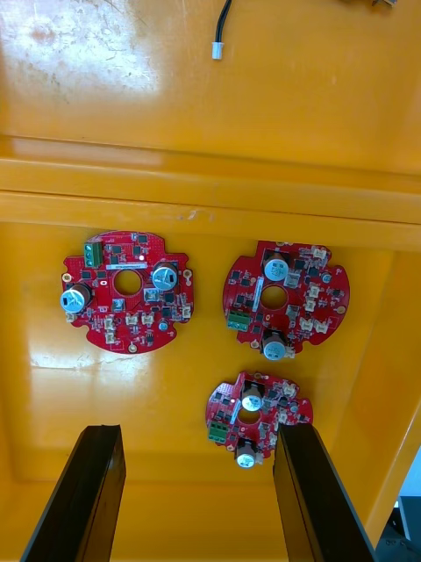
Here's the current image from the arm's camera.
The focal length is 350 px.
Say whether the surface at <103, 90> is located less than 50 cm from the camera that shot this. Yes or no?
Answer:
yes
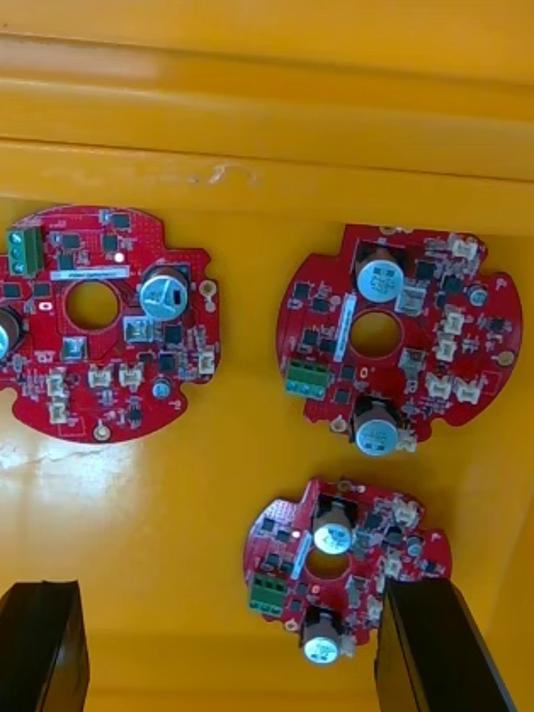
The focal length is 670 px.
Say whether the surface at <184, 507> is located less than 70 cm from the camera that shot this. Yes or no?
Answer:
yes
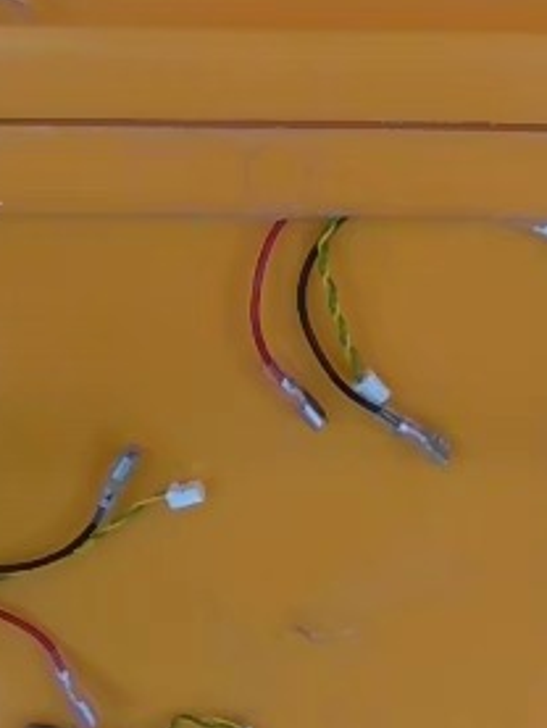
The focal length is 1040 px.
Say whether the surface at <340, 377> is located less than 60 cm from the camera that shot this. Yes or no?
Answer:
yes
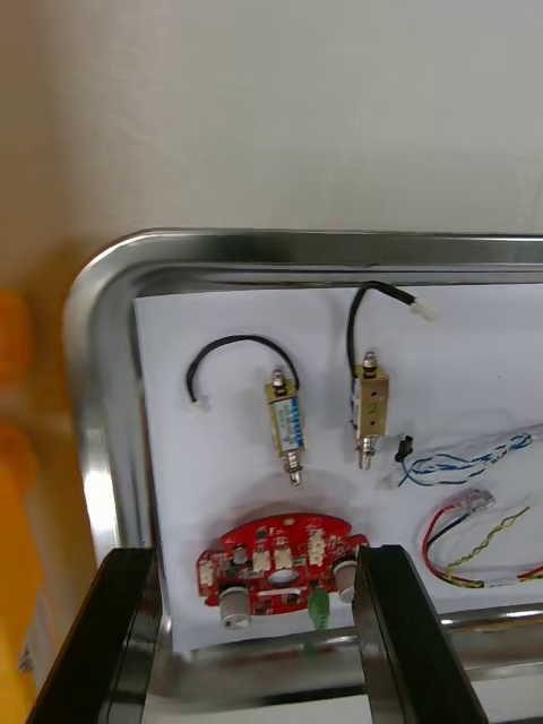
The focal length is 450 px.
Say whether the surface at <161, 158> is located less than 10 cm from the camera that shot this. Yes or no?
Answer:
no
